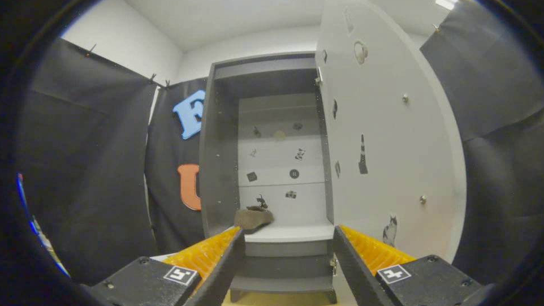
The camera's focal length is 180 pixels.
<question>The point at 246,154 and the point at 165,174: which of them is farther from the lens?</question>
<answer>point at 165,174</answer>
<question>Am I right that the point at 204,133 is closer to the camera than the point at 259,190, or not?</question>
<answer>yes</answer>
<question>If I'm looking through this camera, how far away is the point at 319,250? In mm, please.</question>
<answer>646</answer>
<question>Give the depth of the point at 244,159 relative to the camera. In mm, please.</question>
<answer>766</answer>
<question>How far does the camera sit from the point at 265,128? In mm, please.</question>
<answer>787</answer>
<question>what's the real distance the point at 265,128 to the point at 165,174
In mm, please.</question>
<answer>713</answer>
